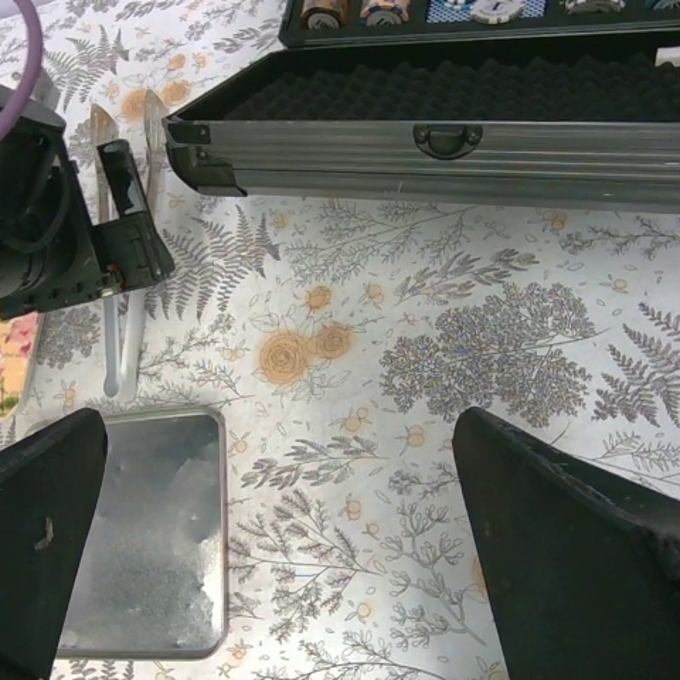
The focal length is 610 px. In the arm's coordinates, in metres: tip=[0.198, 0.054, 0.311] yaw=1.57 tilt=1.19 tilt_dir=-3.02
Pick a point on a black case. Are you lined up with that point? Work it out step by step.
Black case: at (533, 74)
Where the gripper would land if lowered straight down: (410, 498)
Gap right in the picture: about 0.111 m
Gap up in the picture: about 0.286 m
Picture right, in the arm's axes = (cos(yaw), sin(yaw)) = (cos(1.57), sin(1.57)) = (0.001, 1.000)
Picture up, in the arm's axes = (-sin(yaw), cos(yaw)) = (-1.000, 0.001)
Move = gap right * picture right + gap up * picture up = 0.111 * (0.001, 1.000) + 0.286 * (-1.000, 0.001) = (-0.286, 0.111) m
Goal = tip + move = (0.198, 0.054) + (-0.286, 0.111) = (-0.088, 0.165) m
Distance to move = sqrt((-0.286)^2 + 0.111^2) = 0.307 m
Lined up (within 0.02 m)? 0.307 >= 0.02, so no
